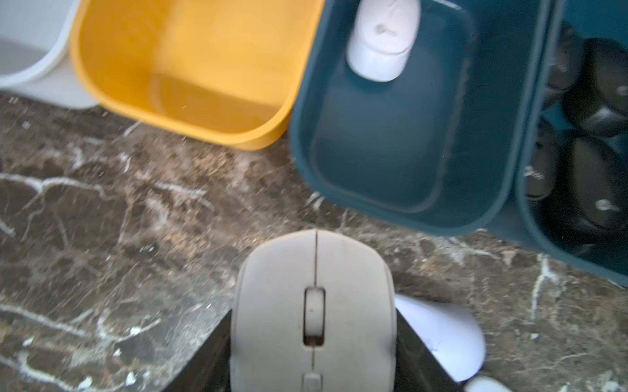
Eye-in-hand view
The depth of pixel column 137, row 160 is 8.4 in.
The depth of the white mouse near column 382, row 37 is 7.8 in.
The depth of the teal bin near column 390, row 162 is 8.7 in.
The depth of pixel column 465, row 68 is 9.1 in.
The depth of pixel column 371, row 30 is 7.9 in.
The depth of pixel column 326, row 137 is 8.6 in.
